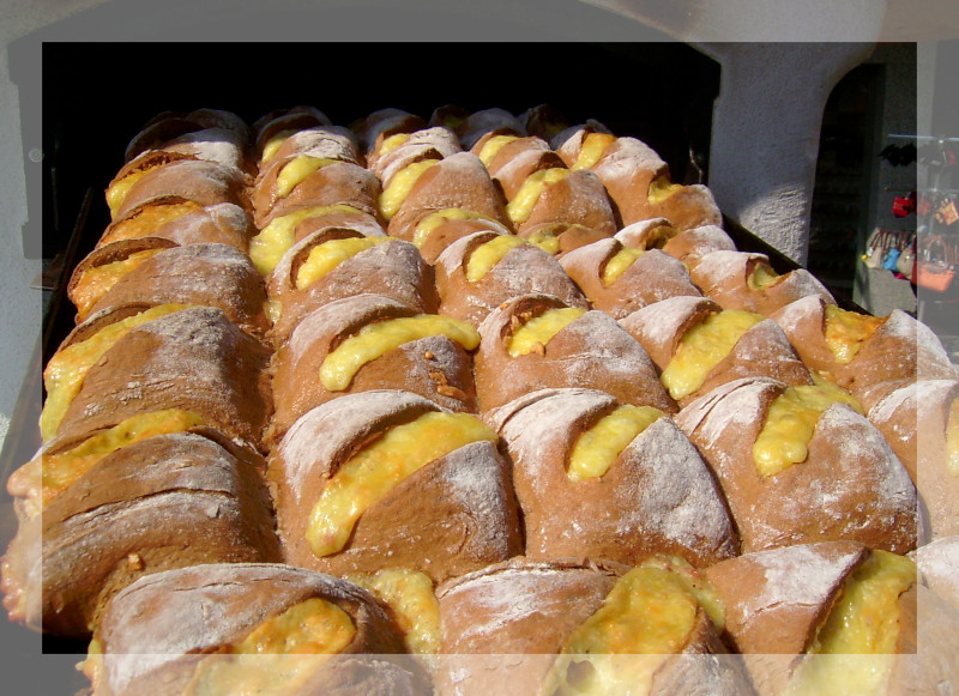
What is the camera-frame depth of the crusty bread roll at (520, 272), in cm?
77.6
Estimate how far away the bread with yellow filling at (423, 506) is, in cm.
57.6
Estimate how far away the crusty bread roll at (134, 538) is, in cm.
54.8
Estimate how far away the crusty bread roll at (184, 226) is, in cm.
82.6
